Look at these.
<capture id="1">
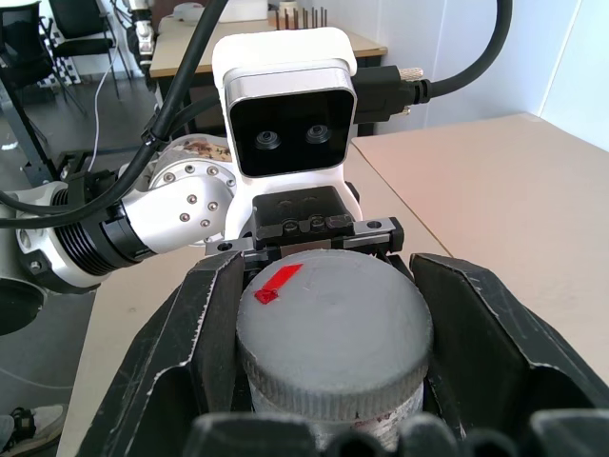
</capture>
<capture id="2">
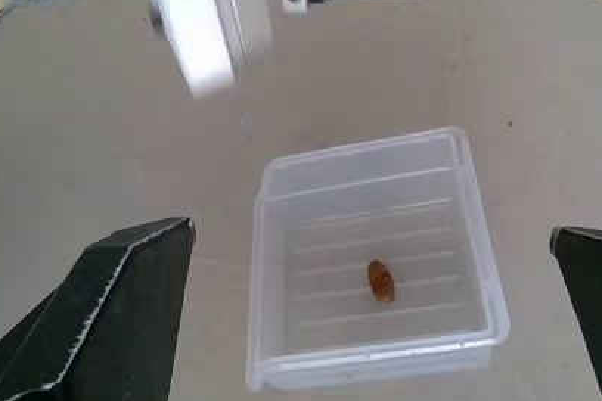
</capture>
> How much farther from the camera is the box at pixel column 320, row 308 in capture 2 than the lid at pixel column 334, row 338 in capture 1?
18.8 cm
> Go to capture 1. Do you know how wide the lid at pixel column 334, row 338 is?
4.3 cm
